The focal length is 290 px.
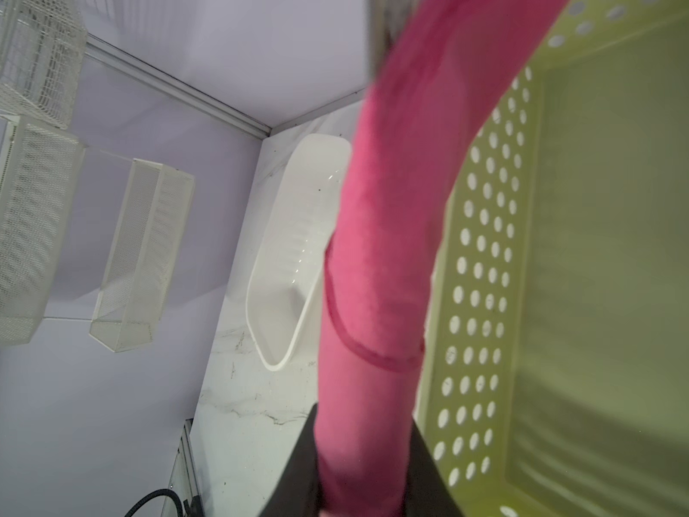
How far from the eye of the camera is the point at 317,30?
338mm

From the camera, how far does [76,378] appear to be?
0.64 meters

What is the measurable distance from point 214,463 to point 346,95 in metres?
0.66

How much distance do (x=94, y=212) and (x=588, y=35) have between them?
77.4 centimetres

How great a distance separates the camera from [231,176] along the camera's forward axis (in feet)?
2.38

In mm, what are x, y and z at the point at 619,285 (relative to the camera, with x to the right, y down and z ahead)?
(147, 14, 149)

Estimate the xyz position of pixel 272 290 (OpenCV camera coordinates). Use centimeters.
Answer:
(-10.3, 4.2, 42.6)

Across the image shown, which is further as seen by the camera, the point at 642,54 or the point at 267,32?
the point at 267,32

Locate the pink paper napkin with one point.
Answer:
(386, 268)

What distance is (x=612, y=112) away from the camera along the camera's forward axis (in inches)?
6.39

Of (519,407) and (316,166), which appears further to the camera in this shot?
(316,166)

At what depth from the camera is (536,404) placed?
0.17 m

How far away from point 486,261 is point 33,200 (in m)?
0.63

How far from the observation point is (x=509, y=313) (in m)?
0.18

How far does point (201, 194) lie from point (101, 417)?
0.51 metres

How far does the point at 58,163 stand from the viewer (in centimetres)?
46.6

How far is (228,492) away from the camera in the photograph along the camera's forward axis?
0.50 metres

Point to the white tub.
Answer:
(289, 268)

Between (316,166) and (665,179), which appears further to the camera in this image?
(316,166)
